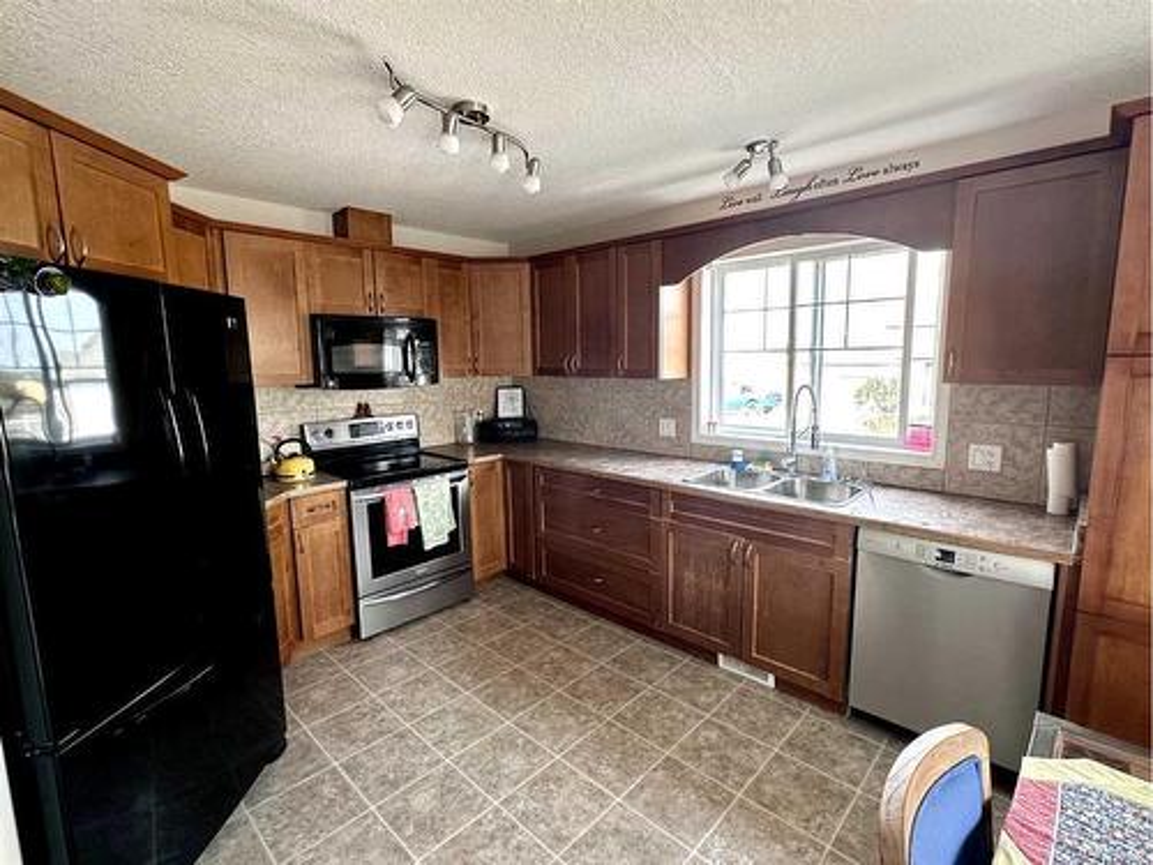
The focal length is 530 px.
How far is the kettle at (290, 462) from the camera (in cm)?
287.3
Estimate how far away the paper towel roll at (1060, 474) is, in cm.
198.9
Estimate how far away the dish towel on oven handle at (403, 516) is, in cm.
291.4
